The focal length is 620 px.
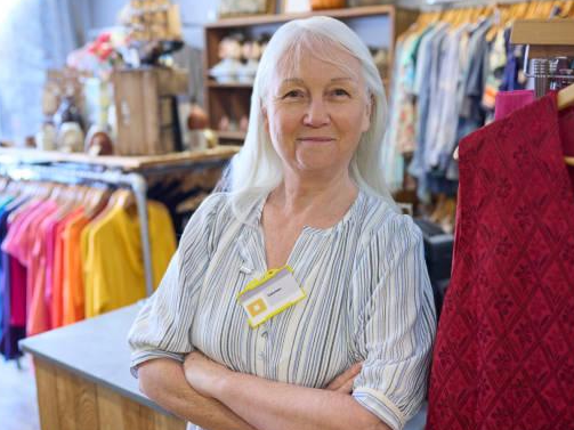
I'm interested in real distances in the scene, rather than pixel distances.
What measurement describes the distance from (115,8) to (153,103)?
334 cm

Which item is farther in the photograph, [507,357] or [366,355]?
[366,355]

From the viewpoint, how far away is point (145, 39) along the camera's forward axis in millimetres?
3066

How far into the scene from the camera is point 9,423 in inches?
121

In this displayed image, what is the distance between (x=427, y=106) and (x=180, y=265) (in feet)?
8.73

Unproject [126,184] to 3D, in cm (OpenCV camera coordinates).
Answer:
(-74, -14, 287)

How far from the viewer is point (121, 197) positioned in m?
2.85

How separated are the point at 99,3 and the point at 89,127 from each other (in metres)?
2.79

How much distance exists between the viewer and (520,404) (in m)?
0.87

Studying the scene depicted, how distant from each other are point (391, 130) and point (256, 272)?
2.77 metres

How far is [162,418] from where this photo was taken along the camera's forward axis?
147cm

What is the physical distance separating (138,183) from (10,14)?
11.7 ft

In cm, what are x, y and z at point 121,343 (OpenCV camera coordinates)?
(-45, 35, 172)

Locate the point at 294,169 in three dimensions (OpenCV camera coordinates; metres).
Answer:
(0.01, -0.08, 1.15)

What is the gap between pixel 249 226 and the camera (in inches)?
47.9

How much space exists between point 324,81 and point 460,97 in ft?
8.19

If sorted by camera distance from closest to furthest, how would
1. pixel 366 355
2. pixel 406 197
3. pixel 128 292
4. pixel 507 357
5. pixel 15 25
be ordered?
pixel 507 357, pixel 366 355, pixel 128 292, pixel 406 197, pixel 15 25

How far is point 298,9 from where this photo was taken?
4454 millimetres

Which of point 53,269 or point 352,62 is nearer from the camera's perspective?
point 352,62

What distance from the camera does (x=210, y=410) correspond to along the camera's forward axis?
1123 millimetres

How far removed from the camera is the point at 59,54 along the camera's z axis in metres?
5.74

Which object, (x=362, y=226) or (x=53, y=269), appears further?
(x=53, y=269)

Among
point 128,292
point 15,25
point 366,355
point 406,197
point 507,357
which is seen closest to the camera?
point 507,357
